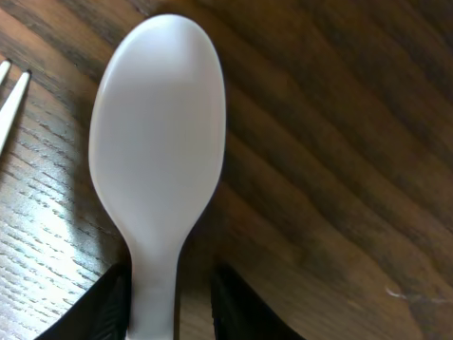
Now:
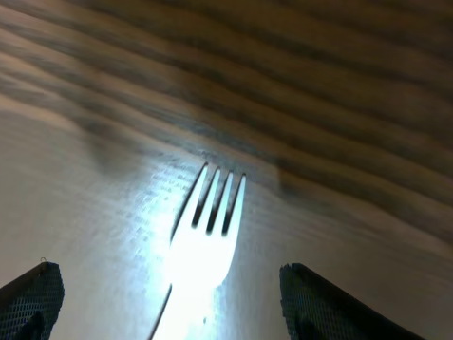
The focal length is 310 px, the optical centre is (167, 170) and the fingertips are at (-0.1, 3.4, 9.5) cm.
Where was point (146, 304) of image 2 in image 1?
out of view
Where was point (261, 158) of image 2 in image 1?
[57, 49]
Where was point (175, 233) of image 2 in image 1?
out of view
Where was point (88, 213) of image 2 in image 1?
out of view
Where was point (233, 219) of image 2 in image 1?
out of view
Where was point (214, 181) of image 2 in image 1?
out of view
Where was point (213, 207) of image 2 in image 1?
out of view
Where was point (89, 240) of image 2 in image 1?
out of view
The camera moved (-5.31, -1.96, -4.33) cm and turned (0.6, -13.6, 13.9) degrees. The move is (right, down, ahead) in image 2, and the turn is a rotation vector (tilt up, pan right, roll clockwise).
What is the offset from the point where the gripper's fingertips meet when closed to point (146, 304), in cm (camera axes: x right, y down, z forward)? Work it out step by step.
Same point in image 1: out of view, so can't triangulate
Estimated depth ≈ 15.3 cm
Right of the camera = (x − centre x) × depth ÷ focal length = (146 − 167) × 15.3 ÷ 310 = -1.0 cm
Down from the camera = (y − centre y) × depth ÷ focal length = (304 − 170) × 15.3 ÷ 310 = 6.6 cm
From the fingertips = (right, down, depth) − fingertips = (-1.0, 6.6, 15.3) − (-0.1, 3.4, 9.5) = (-0.9, 3.2, 5.8) cm
Would the fingertips close on that exact spot? no
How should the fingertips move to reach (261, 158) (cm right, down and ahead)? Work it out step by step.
Same point in image 1: (57, 49)
Lens distortion: small
Without the rotation = (57, 49) rotated by (-0.6, 13.6, -13.9) degrees = (111, 79)
Parallax in x = 111 − 261 = -150 px
Pixels from centre = 111 − 167 = -56 px
Depth = (focal length × move right − pixels from centre × move ahead) ÷ parallax = (310 × (-5.31) − (-56) × (-4.33)) ÷ (-150) = (-1646.1 − 242.48) ÷ (-150) = -1888.58 ÷ (-150) = 12.6 cm
Right of the camera = (x − centre x) × depth ÷ focal length = (261 − 167) × 12.6 ÷ 310 = 3.8 cm
Down from the camera = (y − centre y) × depth ÷ focal length = (158 − 170) × 12.6 ÷ 310 = -0.5 cm
From the fingertips = (right, down, depth) − fingertips = (3.8, -0.5, 12.6) − (-0.1, 3.4, 9.5) = (3.9, -3.9, 3.1) cm
Would the fingertips close on that exact spot? no
